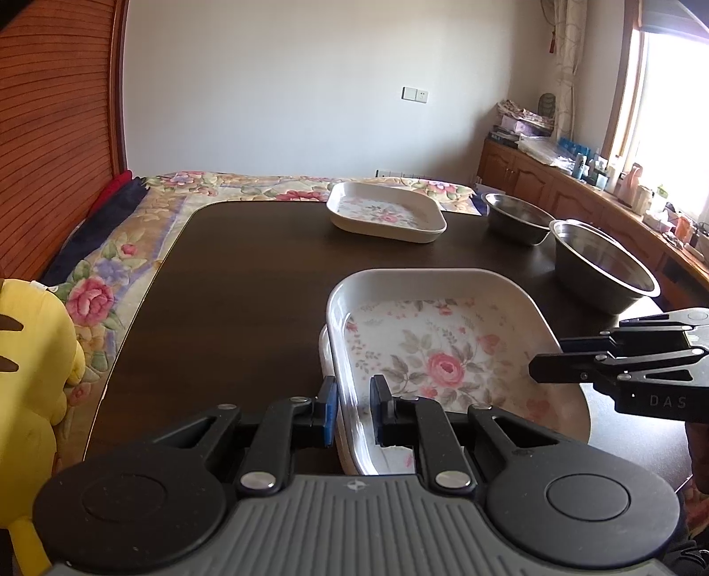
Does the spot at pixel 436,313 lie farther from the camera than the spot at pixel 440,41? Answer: No.
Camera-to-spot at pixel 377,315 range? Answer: 20.8 cm.
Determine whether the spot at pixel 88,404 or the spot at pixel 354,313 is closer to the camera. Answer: The spot at pixel 354,313.
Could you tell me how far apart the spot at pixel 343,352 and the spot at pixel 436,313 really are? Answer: 7.3 cm.
